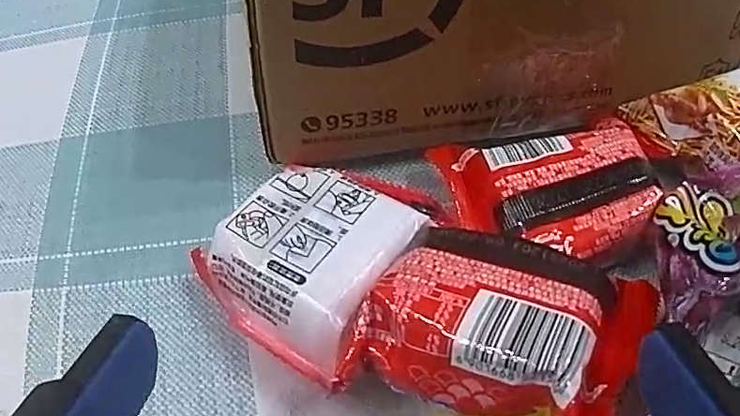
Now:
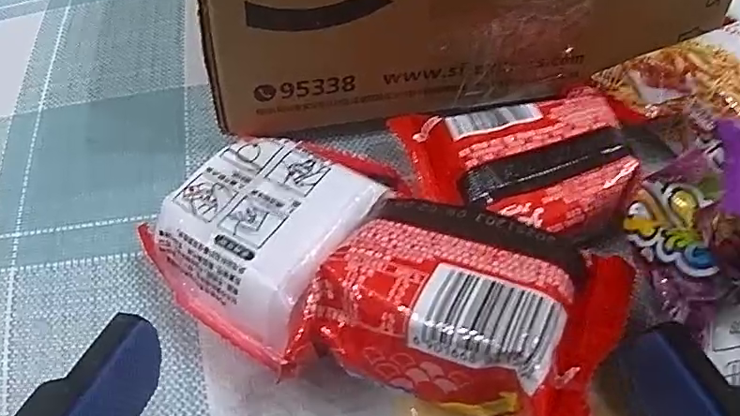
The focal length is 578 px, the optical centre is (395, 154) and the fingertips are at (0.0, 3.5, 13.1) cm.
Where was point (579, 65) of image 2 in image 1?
[607, 97]
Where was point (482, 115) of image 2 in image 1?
[516, 147]
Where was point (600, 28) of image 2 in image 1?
[628, 63]
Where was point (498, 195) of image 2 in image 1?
[532, 224]
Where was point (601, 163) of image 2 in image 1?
[628, 193]
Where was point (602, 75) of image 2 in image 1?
[629, 107]
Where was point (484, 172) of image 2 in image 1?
[518, 202]
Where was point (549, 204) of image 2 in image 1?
[579, 232]
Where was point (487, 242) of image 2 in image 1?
[523, 268]
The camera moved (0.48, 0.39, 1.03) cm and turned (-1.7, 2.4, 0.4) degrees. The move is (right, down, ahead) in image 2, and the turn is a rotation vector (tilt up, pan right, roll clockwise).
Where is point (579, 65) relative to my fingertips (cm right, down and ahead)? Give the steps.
Same point in image 1: (607, 97)
Lens distortion: too large to triangulate
Depth by eye ~ 19.7 cm
Right of the camera ~ 6.6 cm
Down from the camera ~ -3.2 cm
From the fingertips = (right, down, depth) - fingertips = (6.6, -3.2, 19.7) - (0.0, 3.5, 13.1) = (6.6, -6.7, 6.6) cm
If I closed now, would that point be between the fingertips? no
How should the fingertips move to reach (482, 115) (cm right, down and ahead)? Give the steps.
Same point in image 1: (516, 147)
Lens distortion: small
Without the rotation = (516, 147) rotated by (1.7, -2.4, -0.4) degrees = (491, 129)
Shift in y = 129 - 115 = 14 px
Pixels from centre = 129 - 154 = -25 px
Depth = (focal length * move down - pixels from centre * move ahead) / shift = (578 * 0.39 - (-25) * 1.03) / 14 = (225.42 - (-25.75)) / 14 = 251.17 / 14 = 17.9 cm
Right of the camera = (x - centre x) * depth / focal length = (482 - 395) * 17.9 / 578 = 2.7 cm
Down from the camera = (y - centre y) * depth / focal length = (115 - 154) * 17.9 / 578 = -1.2 cm
From the fingertips = (right, down, depth) - fingertips = (2.7, -1.2, 17.9) - (0.0, 3.5, 13.1) = (2.7, -4.7, 4.8) cm
If I closed now, would that point be between the fingertips? no
